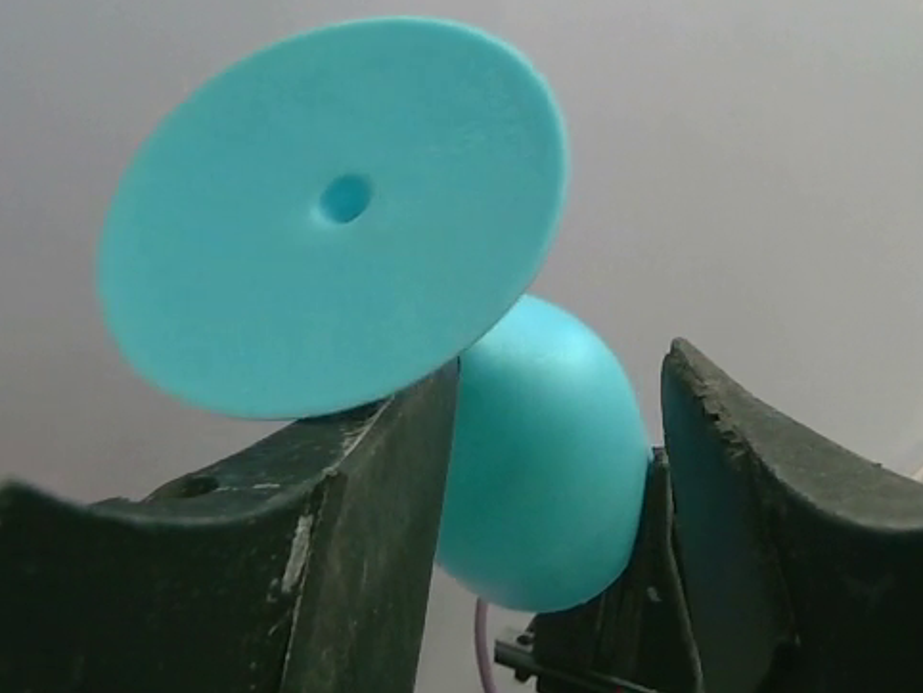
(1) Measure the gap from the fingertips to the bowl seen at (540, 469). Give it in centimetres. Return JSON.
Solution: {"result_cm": 4.3}
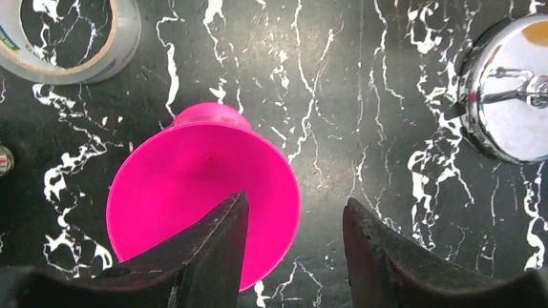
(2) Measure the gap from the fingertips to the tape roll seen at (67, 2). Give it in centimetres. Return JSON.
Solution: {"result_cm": 25.1}
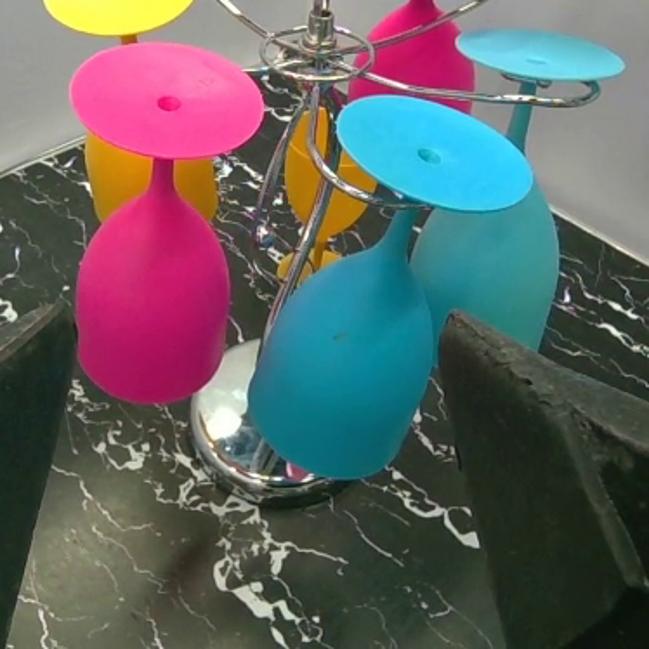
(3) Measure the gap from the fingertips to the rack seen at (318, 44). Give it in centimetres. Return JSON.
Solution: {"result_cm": 20.7}
